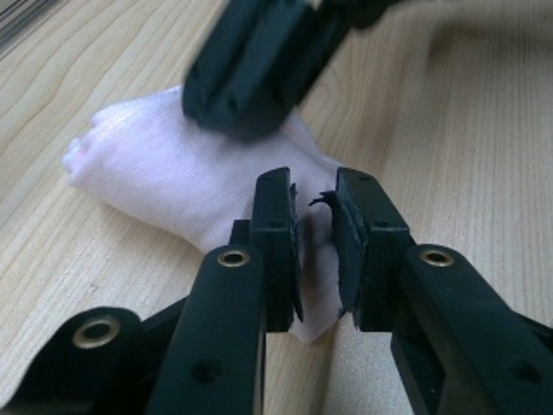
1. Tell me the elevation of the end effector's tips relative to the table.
1.7 cm
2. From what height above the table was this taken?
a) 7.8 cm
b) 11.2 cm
b
